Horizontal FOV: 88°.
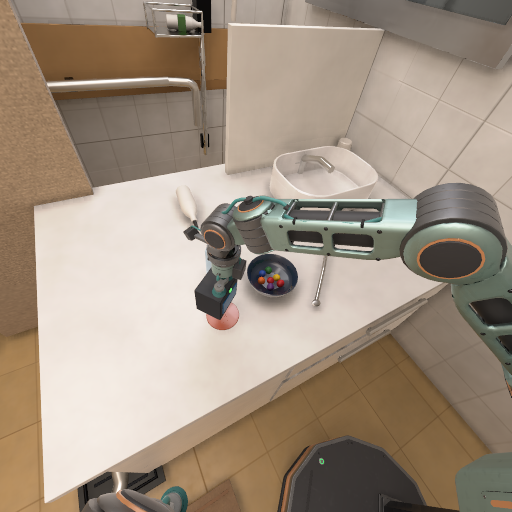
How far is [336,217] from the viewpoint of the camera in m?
0.359

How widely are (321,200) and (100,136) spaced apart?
181.9cm

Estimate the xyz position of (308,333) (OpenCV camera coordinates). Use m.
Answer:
(0.159, 0.235, 0.797)

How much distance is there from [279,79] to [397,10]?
0.548 metres

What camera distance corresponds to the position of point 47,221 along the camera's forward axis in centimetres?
96.9

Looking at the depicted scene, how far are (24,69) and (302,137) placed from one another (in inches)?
42.20

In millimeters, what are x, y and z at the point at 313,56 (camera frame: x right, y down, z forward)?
(232, -804, 1058)

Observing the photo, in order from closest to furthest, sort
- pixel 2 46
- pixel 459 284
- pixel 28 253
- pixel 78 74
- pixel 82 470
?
pixel 459 284
pixel 82 470
pixel 2 46
pixel 28 253
pixel 78 74

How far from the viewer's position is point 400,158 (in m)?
1.295

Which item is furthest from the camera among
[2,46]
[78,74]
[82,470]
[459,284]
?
[78,74]

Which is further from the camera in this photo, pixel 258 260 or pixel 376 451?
pixel 376 451

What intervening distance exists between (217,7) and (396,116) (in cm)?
118.5

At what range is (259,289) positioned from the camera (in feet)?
2.824

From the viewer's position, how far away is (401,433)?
1350 millimetres

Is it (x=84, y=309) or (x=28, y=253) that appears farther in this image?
(x=28, y=253)

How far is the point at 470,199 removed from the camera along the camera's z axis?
11.12 inches

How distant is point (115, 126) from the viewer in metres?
1.676

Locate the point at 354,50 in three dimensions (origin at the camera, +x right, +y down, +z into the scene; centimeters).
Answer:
(42.2, -88.0, 112.4)

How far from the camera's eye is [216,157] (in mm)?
2188

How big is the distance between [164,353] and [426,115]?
1.384m

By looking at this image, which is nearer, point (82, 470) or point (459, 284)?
point (459, 284)

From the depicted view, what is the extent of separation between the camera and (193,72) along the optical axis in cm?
165.2

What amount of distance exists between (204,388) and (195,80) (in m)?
1.808
